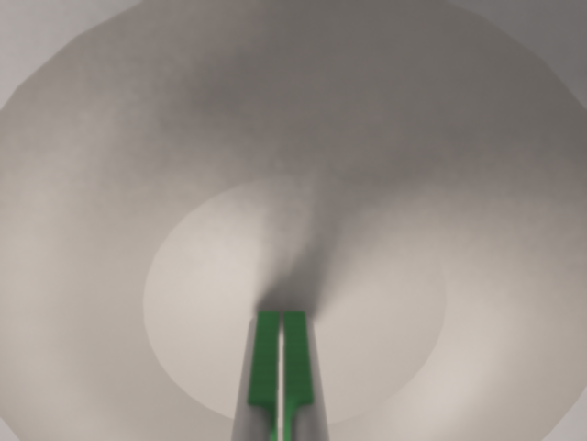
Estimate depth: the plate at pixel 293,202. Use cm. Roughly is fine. The depth is 7 centimetres.
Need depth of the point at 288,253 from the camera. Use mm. About 72 millimetres.
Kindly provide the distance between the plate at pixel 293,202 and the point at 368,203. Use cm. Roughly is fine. roughly 2 centimetres
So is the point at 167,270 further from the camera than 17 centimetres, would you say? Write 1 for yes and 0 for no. 0
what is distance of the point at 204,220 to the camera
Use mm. About 69 millimetres from the camera.
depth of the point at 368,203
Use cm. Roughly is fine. 7 centimetres, roughly.
